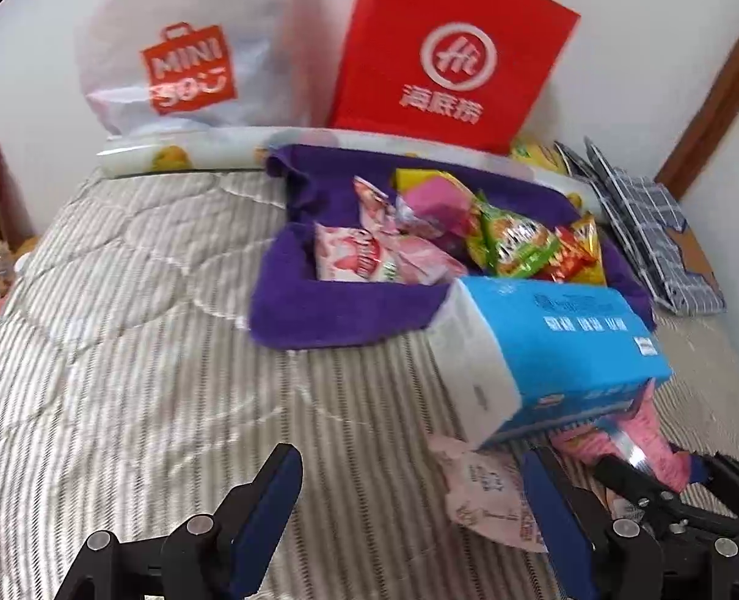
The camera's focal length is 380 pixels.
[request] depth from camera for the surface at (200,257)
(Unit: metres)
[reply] approx. 0.266 m
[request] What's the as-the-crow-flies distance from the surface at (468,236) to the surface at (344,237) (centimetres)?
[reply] approx. 9.4 cm
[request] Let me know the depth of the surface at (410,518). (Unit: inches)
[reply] approx. 6.3 in
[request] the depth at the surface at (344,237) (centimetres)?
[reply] approx. 26.5 cm
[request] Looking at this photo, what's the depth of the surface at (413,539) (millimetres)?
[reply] approx. 152 mm
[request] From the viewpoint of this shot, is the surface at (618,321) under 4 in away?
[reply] nope
